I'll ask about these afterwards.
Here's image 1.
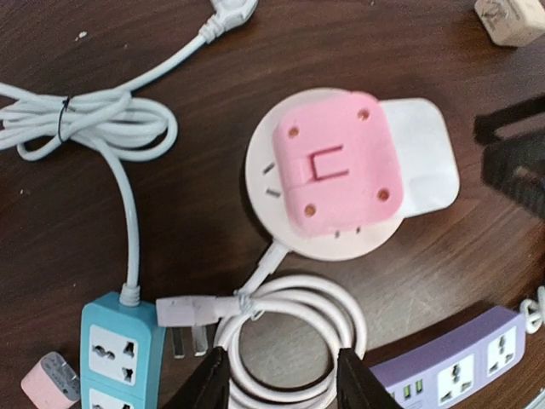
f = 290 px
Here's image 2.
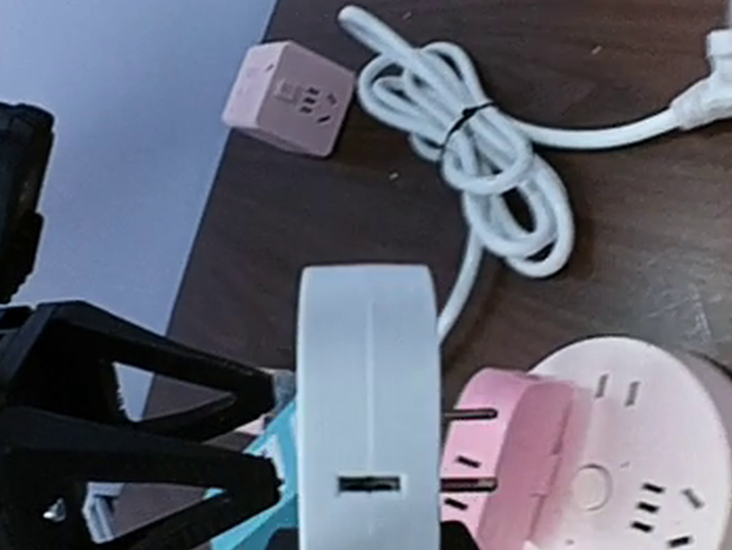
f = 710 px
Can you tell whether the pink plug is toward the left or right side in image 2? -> right
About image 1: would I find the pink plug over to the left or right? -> left
